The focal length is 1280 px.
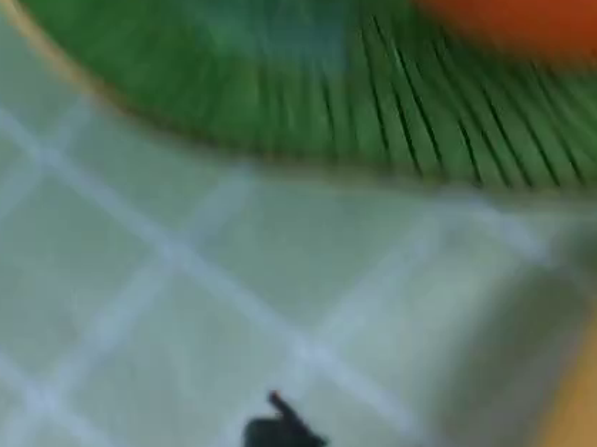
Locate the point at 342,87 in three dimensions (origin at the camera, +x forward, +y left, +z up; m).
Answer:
(0.257, -0.009, 0.027)

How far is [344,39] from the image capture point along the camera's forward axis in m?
0.263

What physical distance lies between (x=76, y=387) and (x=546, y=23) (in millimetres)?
133

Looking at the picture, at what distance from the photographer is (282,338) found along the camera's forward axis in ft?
0.921

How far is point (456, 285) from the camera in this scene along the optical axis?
278mm

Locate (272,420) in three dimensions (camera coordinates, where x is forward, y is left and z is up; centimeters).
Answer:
(28.1, 0.6, -4.3)

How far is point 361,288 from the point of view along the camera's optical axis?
280 mm

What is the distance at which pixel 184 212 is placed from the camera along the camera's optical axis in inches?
11.10

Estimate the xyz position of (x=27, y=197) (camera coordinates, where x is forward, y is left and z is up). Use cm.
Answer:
(28.5, 6.1, 0.6)

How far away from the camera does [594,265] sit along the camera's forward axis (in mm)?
275

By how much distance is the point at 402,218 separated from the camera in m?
0.279

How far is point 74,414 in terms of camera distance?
28.4cm

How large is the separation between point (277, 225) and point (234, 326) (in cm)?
2.4

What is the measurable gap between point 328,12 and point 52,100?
65 mm

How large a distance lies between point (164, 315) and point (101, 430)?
0.029 metres

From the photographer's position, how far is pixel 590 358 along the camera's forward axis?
249 millimetres

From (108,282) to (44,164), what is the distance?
30 mm
